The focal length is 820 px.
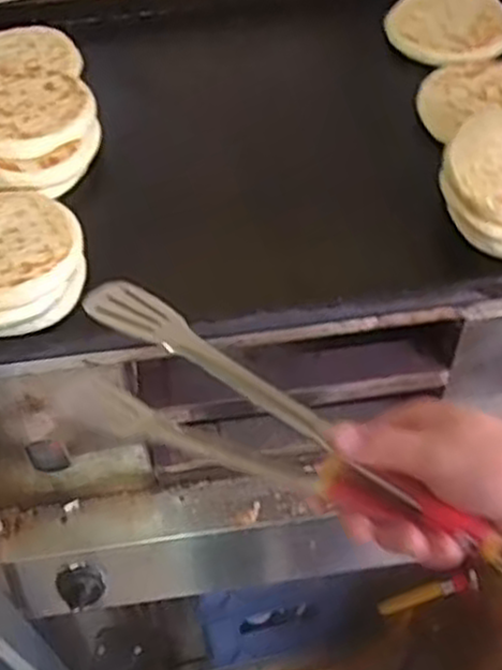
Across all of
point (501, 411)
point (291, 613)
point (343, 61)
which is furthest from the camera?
point (291, 613)

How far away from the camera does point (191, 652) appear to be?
1.539m

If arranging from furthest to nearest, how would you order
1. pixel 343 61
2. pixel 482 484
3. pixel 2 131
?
pixel 343 61, pixel 2 131, pixel 482 484

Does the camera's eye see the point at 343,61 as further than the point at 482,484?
Yes

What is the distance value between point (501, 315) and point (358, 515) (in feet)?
0.986

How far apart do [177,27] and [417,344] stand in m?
0.474

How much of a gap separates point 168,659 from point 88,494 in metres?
0.808

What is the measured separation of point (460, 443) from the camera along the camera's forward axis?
0.441 meters

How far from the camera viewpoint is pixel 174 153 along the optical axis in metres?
0.897

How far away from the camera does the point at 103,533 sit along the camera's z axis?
0.874 metres

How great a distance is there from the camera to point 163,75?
36.76 inches

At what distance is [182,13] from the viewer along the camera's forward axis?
38.73 inches

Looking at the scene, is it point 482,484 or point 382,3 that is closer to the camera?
point 482,484

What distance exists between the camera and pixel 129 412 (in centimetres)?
54.5

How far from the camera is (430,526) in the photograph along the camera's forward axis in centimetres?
46.3

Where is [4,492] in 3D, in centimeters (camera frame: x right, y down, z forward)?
(-25.2, 16.2, 82.5)

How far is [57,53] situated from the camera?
0.924 metres

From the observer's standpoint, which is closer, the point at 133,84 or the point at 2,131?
the point at 2,131

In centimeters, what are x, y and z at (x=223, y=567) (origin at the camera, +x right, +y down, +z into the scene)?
(-4.5, 38.2, 131.2)

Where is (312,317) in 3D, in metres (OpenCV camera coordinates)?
(0.050, -0.013, 0.672)

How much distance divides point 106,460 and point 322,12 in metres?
0.564

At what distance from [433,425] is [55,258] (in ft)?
1.169

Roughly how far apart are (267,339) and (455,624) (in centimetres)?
59.5
